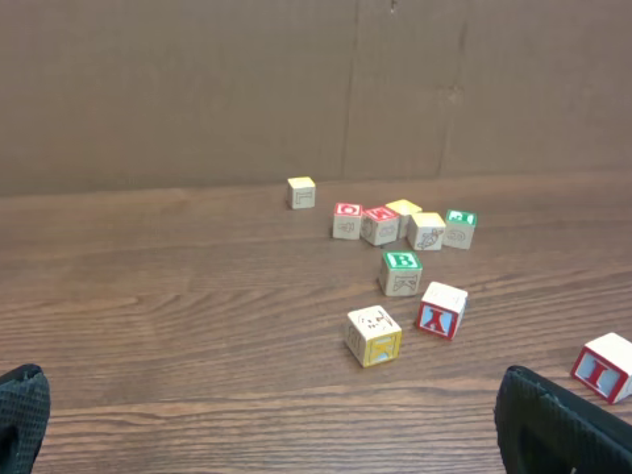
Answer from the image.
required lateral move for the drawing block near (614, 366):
Right.
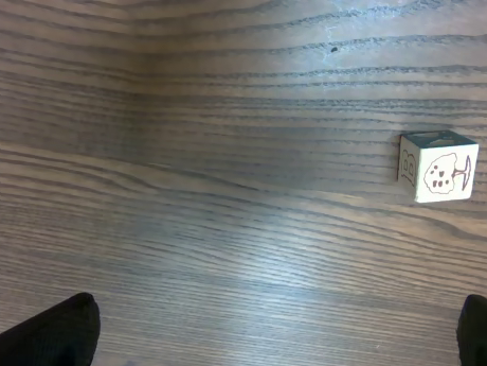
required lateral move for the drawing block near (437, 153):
Right.
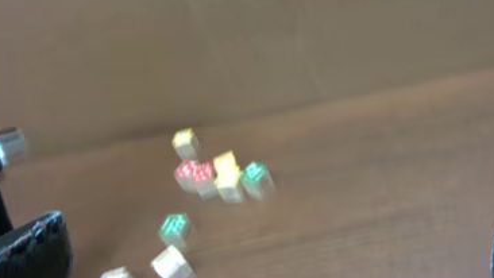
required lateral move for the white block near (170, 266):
Left.
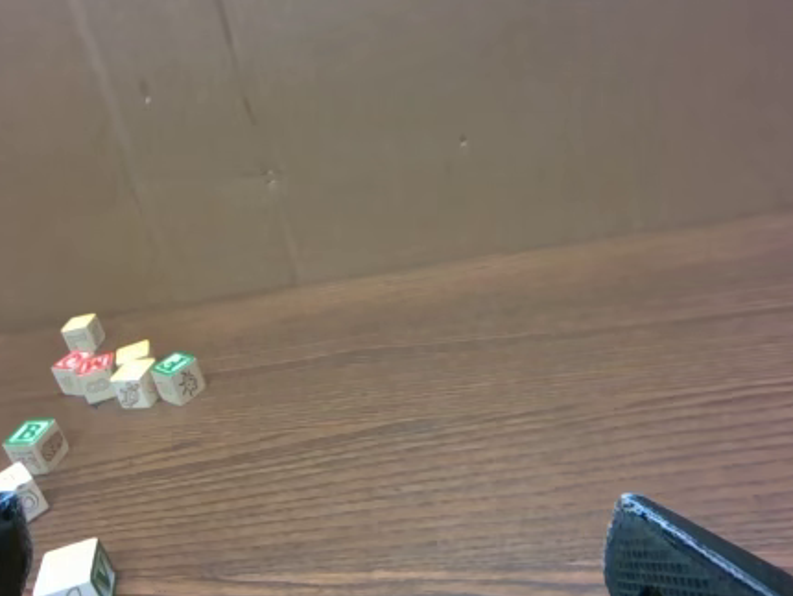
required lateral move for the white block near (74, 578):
Left.
